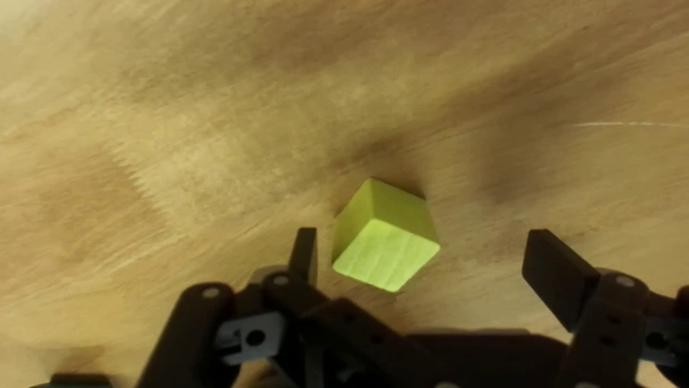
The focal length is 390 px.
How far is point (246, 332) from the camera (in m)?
0.11
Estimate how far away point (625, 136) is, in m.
0.16
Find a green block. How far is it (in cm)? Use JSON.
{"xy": [386, 244], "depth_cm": 15.0}
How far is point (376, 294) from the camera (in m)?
0.20
